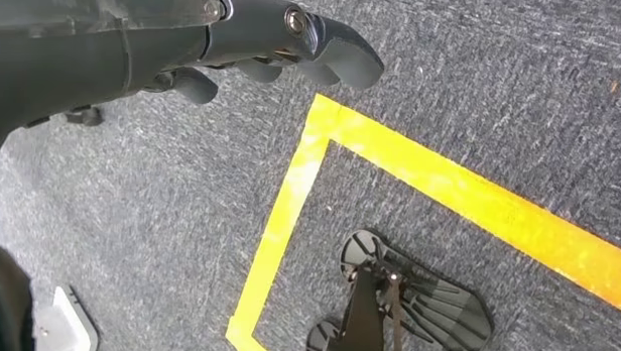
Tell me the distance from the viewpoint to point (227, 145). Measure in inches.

The camera is 25.5 inches from point (227, 145).

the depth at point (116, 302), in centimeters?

I'd say 86.9 centimeters.

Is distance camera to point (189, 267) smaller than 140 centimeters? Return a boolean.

True

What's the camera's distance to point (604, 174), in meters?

Roughly 0.390 meters from the viewpoint.

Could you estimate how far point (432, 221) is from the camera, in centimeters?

Roughly 47.4 centimeters.

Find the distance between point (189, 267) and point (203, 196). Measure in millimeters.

Approximately 133 millimeters.

